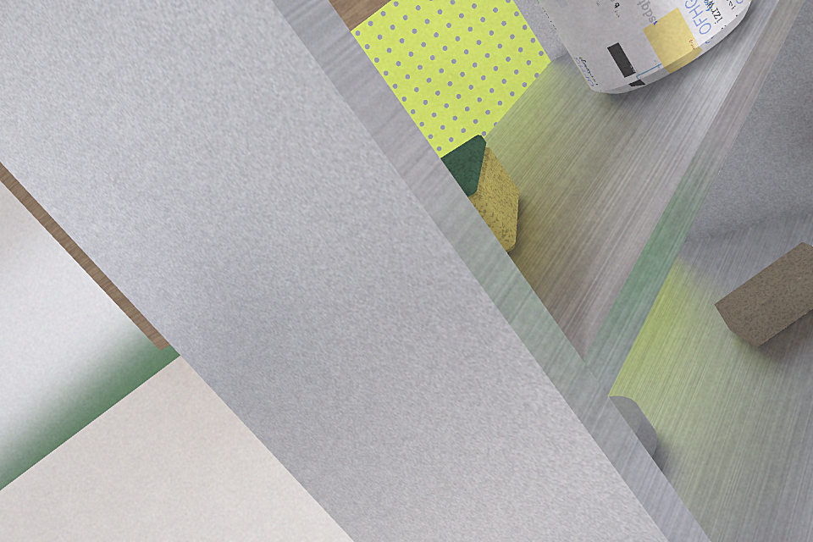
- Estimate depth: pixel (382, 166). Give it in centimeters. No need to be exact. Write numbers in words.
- Seventeen centimetres.
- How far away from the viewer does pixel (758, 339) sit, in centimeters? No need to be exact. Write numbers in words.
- Forty-three centimetres.
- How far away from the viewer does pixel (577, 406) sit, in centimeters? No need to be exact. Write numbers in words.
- Twenty centimetres.
